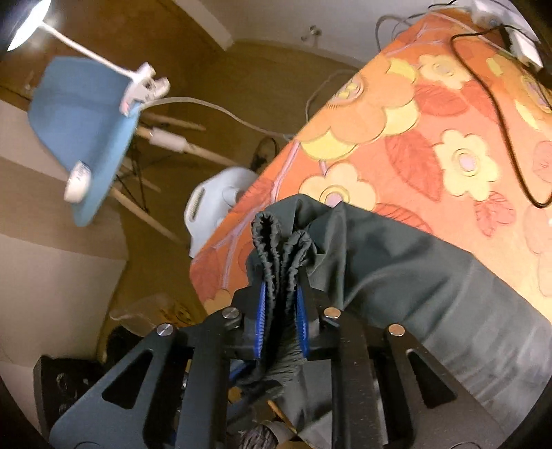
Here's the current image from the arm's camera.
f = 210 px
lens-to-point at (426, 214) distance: 0.125 metres.
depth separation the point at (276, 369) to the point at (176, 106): 0.871 metres.
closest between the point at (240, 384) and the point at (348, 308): The point at (240, 384).
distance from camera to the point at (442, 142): 0.124 metres.
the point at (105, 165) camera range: 0.341 metres.
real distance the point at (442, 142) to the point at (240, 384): 0.220 metres.
